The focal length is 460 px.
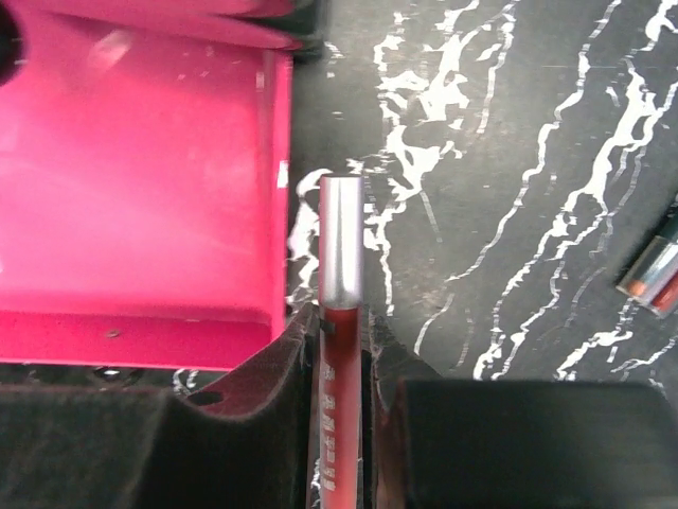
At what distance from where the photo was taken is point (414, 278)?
0.840 ft

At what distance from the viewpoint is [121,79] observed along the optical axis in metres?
0.221

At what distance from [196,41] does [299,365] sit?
0.591 feet

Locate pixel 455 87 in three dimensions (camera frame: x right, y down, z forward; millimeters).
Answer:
(58, -83, 225)

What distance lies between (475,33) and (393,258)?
119mm

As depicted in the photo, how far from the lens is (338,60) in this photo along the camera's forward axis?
222 mm

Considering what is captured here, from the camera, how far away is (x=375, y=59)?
0.726 ft

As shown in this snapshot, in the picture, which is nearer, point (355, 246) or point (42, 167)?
point (355, 246)

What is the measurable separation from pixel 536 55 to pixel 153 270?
0.738 ft

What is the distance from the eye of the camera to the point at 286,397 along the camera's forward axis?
2.97 inches

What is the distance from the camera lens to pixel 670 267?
24.1 cm

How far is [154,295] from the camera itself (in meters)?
0.253

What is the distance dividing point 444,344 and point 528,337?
0.168 ft

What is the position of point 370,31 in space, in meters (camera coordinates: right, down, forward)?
(0.015, -0.106, 0.218)

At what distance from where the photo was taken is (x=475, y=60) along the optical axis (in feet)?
0.728

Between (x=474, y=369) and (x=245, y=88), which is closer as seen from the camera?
(x=245, y=88)

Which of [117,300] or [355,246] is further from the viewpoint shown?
[117,300]

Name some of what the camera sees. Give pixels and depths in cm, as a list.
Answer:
- thin dark-red stick [341, 317]: 14.0 cm
